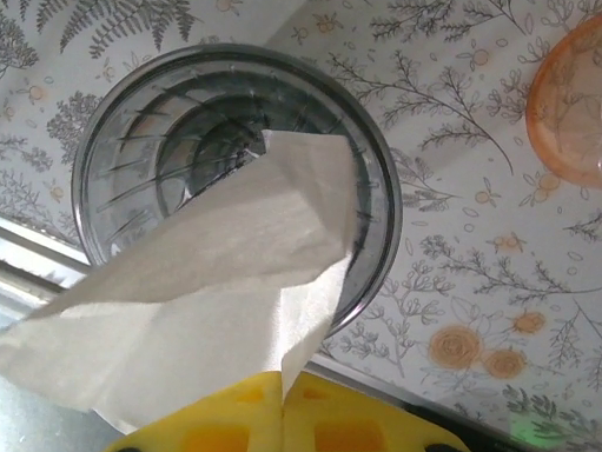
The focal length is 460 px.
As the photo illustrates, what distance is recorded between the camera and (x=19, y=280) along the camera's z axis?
36.2cm

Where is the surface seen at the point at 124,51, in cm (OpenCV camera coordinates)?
(-11.5, -11.4, 29.1)

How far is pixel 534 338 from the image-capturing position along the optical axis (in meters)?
0.351

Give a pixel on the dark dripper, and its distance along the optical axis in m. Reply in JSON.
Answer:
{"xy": [131, 147], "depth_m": 0.153}

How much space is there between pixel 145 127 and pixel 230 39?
15.9 centimetres

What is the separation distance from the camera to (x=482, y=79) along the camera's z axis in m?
0.286

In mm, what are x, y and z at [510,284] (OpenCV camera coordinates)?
(149, 41, 335)

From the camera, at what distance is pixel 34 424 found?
419 millimetres

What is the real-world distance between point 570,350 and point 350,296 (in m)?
0.279

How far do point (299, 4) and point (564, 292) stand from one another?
268mm

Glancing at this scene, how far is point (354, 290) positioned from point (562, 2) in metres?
0.230

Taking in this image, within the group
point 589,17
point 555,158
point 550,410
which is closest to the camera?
point 589,17

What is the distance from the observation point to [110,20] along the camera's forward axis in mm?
284

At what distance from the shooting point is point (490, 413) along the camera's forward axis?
379 mm

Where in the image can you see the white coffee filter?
[189,300]

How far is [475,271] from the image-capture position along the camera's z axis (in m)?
0.334

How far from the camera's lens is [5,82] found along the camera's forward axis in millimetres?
303

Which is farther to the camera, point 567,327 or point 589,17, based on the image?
point 567,327

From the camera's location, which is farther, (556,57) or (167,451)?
(556,57)
